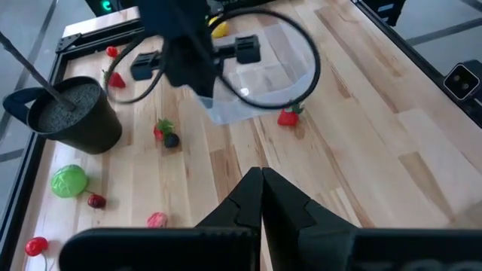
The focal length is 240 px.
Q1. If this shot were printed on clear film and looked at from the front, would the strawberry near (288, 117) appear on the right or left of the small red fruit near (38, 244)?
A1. right

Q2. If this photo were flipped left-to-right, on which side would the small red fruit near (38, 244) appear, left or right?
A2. right

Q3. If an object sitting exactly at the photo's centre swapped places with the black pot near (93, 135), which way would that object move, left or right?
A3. left

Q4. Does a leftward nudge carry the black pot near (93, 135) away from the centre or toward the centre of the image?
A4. away from the centre

